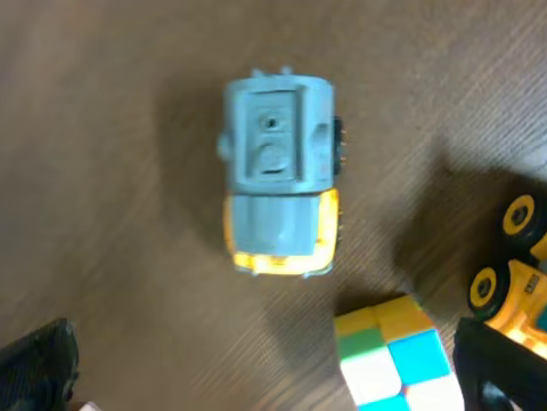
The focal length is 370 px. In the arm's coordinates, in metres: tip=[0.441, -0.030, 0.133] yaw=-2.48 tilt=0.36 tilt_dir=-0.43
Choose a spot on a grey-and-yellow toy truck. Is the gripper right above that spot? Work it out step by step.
Grey-and-yellow toy truck: at (279, 140)
Going straight down, the gripper lands at: (284, 261)
Gap right in the picture ≈ -0.002 m
Gap up in the picture ≈ 0.055 m
Picture right, in the arm's axes = (cos(yaw), sin(yaw)) = (cos(-2.48), sin(-2.48)) = (-0.789, -0.614)
Picture up, in the arm's axes = (-sin(yaw), cos(yaw)) = (0.614, -0.789)
Move = gap right × picture right + gap up × picture up = -0.002 × (-0.789, -0.614) + 0.055 × (0.614, -0.789) = (0.035, -0.042) m
Goal = tip + move = (0.441, -0.030) + (0.035, -0.042) = (0.476, -0.072) m
Distance to move = √(0.035² + (-0.042)²) = 0.055 m
Lined up (within 0.02 m)? 0.055 ≥ 0.02, so no
